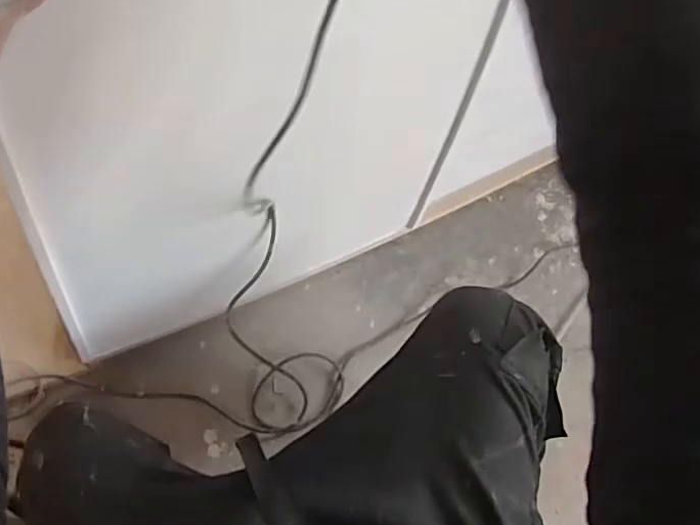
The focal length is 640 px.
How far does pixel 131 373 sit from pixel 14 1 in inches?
26.08

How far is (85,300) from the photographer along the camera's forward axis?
28.15 inches

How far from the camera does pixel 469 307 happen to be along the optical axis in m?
0.700

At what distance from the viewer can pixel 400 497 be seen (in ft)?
1.856

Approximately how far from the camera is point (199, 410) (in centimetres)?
90.3

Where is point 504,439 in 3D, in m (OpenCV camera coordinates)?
(0.161, 0.174, 0.600)

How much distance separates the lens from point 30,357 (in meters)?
0.842

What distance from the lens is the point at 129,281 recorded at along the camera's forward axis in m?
0.724

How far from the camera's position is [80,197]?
55.2 cm

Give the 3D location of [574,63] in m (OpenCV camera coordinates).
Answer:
(0.094, -0.073, 0.233)

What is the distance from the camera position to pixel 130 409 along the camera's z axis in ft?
2.851

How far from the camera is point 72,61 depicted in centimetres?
42.0

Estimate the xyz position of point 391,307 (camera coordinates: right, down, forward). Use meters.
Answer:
(0.071, 0.074, 1.049)
